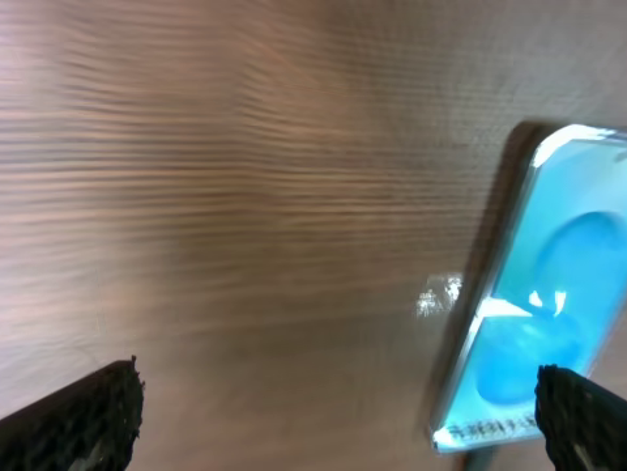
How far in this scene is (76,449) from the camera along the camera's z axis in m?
0.08

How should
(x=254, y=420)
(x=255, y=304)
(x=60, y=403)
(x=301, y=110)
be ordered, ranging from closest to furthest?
(x=60, y=403) → (x=301, y=110) → (x=255, y=304) → (x=254, y=420)

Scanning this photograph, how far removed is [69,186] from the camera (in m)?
0.11

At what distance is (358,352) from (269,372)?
0.108ft

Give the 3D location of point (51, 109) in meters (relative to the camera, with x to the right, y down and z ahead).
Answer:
(-0.059, -0.029, 0.100)

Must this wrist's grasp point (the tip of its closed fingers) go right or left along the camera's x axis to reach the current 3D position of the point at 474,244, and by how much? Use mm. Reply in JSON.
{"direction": "right", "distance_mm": 51}

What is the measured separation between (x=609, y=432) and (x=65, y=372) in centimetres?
14.1

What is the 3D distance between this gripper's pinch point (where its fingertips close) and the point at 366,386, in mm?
77

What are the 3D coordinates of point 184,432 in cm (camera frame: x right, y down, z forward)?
(-4.6, 7.0, 15.4)

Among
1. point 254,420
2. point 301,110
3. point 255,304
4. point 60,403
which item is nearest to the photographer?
point 60,403

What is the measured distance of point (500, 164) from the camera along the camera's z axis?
0.441ft

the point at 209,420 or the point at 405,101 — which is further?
the point at 209,420

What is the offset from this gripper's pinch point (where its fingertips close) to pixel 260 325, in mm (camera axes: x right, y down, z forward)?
(-24, -5, 46)

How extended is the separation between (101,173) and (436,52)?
0.09 meters

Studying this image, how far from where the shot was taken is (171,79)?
0.10 m

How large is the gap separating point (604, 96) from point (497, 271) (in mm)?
69

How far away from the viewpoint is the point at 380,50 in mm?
110

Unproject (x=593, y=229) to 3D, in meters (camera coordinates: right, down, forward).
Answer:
(0.104, -0.002, 0.149)

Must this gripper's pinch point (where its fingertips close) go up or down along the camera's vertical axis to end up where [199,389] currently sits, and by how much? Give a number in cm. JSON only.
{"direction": "down", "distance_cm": 1.8}

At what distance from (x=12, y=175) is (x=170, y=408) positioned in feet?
0.29

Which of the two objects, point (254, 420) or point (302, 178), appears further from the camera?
point (254, 420)

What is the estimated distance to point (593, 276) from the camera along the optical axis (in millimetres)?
161

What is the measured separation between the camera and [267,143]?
4.53 inches

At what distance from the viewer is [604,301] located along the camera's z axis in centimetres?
16.9

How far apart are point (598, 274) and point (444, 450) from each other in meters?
0.10

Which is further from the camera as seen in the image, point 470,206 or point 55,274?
point 470,206

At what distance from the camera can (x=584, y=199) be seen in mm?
142
